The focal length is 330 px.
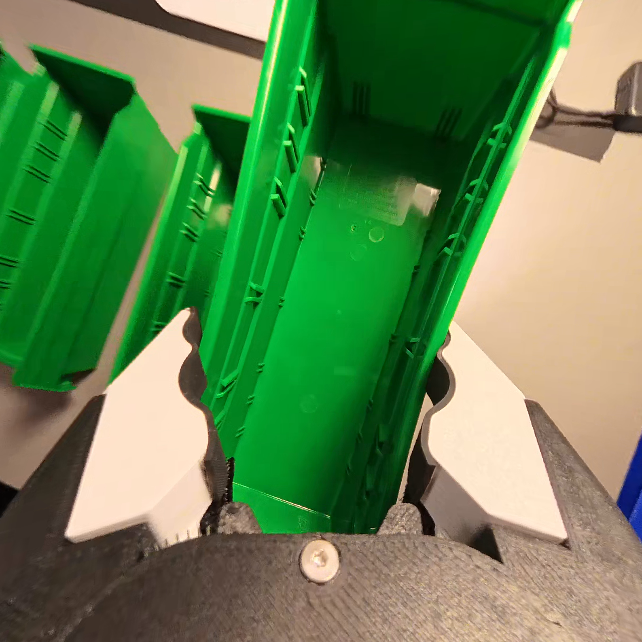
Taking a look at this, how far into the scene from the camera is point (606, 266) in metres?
0.338

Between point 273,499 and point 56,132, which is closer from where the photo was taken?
point 273,499

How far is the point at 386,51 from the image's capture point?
6.36 inches

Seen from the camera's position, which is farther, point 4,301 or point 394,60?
point 4,301

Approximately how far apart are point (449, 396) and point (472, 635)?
5.3cm

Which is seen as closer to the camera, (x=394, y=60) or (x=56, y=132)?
(x=394, y=60)

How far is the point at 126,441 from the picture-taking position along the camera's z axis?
7.2cm

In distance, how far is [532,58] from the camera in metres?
0.130

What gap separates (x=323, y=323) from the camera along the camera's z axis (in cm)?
20.5

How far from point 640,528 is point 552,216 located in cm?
39.1

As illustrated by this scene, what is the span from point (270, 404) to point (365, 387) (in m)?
0.062

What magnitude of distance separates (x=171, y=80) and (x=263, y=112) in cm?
38.1

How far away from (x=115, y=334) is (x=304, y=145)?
32.9 cm

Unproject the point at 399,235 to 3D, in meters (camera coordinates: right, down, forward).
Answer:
(0.047, -0.051, 0.200)

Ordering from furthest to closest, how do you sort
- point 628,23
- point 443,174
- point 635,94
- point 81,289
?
point 628,23 > point 635,94 > point 81,289 > point 443,174

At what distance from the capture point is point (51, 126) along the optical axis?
32.8cm

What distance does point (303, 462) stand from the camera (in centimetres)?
20.5

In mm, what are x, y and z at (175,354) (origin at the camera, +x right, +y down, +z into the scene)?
(-44, 11, 99)

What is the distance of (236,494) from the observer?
0.654 ft

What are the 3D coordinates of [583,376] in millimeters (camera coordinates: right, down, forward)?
(266, 58, 329)

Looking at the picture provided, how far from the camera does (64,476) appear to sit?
2.50 inches

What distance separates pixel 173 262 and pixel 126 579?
11.25 inches

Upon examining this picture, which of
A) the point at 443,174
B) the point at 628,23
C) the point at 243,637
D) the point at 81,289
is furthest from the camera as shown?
the point at 628,23
